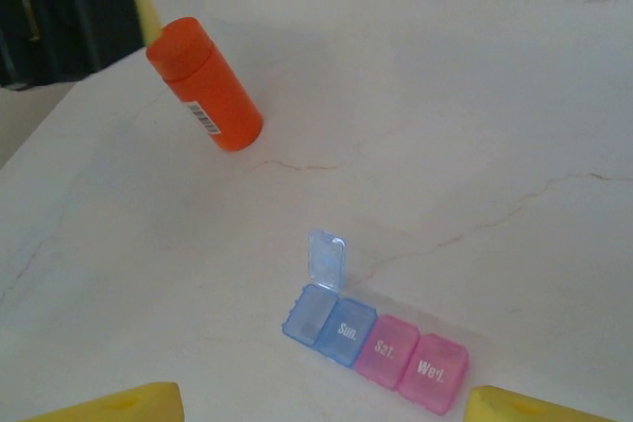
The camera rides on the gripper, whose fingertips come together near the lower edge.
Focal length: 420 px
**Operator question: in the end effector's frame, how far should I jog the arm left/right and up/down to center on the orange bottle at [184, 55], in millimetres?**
106 to the left, 66 up

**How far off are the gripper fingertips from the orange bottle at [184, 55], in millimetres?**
308

